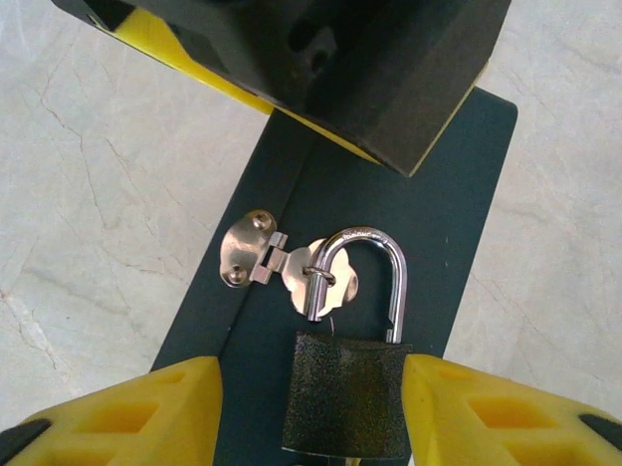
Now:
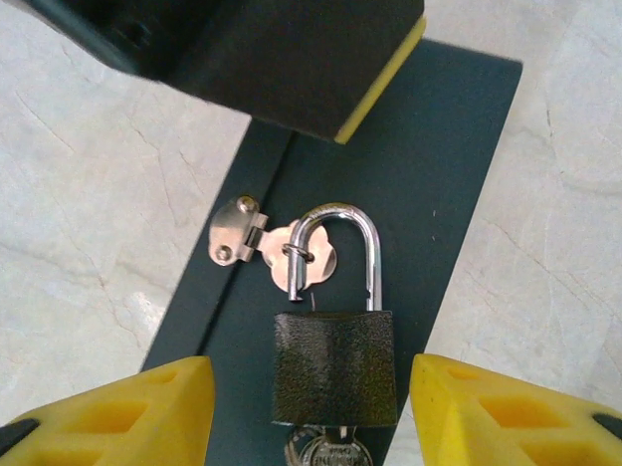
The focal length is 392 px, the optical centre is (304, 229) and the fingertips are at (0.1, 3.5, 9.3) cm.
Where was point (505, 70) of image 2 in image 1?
[503, 110]
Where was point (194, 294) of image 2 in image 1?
[202, 315]
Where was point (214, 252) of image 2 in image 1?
[225, 272]
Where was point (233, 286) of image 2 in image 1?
[246, 307]
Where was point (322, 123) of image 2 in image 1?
[408, 158]
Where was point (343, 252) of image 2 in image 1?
[364, 276]
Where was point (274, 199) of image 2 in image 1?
[290, 217]
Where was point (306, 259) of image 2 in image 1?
[328, 282]
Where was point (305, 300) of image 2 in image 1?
[323, 323]
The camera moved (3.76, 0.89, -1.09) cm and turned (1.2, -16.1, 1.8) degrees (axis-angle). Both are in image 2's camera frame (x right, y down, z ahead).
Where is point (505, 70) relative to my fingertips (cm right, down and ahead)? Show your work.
Same point in image 1: (503, 110)
Lens distortion: small
Corrected for the turn = (503, 110) rotated by (-1.2, 16.1, -1.8) degrees = (662, 85)
Shift in x = 662 − 505 = 157 px
Pixels from centre = 662 − 304 = 358 px
Depth = (focal length × move right − pixels from centre × move ahead) / shift = (392 × 3.76 − 358 × (-1.09)) / 157 = (1473.92 − (-390.22)) / 157 = 1864.14 / 157 = 11.9 cm
Right of the camera = (x − centre x) × depth / focal length = (505 − 304) × 11.9 / 392 = 6.1 cm
Down from the camera = (y − centre y) × depth / focal length = (70 − 229) × 11.9 / 392 = -4.8 cm
From the fingertips = (right, down, depth) − fingertips = (6.1, -4.8, 11.9) − (0.1, 3.5, 9.3) = (6.0, -8.3, 2.6) cm
Between the fingers? no
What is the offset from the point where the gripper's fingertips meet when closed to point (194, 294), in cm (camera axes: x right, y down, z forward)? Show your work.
Same point in image 1: (202, 315)
Lens distortion: small
Corrected for the turn = (202, 315) rotated by (-1.2, 16.1, -1.8) degrees = (317, 322)
Shift in x = 317 − 194 = 123 px
Pixels from centre = 317 − 304 = 13 px
Depth = (focal length × move right − pixels from centre × move ahead) / shift = (392 × 3.76 − 13 × (-1.09)) / 123 = (1473.92 − (-14.17)) / 123 = 1488.09 / 123 = 12.1 cm
Right of the camera = (x − centre x) × depth / focal length = (194 − 304) × 12.1 / 392 = -3.4 cm
Down from the camera = (y − centre y) × depth / focal length = (294 − 229) × 12.1 / 392 = 2.0 cm
From the fingertips = (right, down, depth) − fingertips = (-3.4, 2.0, 12.1) − (0.1, 3.5, 9.3) = (-3.5, -1.5, 2.8) cm
Between the fingers? no
